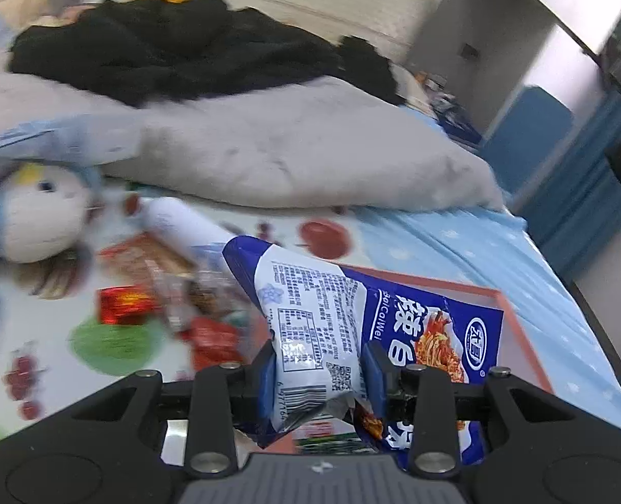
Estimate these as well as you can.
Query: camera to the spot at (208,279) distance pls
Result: 426 mm
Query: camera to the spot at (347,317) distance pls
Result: 152 mm
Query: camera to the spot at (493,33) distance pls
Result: 1728 mm
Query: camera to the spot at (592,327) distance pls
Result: 1884 mm
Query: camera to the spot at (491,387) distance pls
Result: 88 mm
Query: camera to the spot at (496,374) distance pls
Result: 95 mm
